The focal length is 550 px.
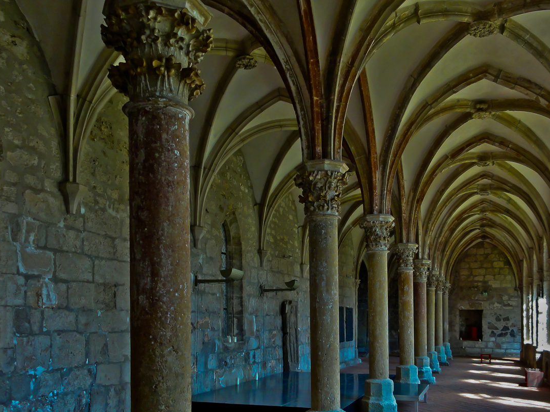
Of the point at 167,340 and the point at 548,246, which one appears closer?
the point at 167,340

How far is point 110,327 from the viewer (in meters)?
7.53

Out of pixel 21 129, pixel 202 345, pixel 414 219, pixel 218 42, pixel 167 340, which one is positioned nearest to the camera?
pixel 167 340

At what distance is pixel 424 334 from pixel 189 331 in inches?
506

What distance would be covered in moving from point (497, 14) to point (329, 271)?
4365 mm

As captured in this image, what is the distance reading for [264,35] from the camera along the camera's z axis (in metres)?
6.51

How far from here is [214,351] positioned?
35.7 feet

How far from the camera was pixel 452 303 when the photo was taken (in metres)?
29.2

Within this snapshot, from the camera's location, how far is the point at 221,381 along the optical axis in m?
11.0

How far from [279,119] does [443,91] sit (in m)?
3.38

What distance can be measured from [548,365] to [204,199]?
11241mm

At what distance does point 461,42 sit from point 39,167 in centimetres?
653

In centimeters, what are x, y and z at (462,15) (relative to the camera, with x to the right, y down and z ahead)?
(262, -267, 770)

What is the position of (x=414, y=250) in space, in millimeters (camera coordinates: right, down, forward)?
(3205, 1024, 12482)

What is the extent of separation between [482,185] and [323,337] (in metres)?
13.3

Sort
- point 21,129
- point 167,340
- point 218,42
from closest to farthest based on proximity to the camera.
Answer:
1. point 167,340
2. point 21,129
3. point 218,42

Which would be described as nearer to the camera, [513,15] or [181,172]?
[181,172]

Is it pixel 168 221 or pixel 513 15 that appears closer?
pixel 168 221

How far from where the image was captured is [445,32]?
8.43 meters

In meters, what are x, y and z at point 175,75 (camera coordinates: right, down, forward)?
(-0.59, -0.78, 3.37)

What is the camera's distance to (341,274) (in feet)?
71.2

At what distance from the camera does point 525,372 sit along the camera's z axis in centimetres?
1451

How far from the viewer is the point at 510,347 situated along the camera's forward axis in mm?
27666
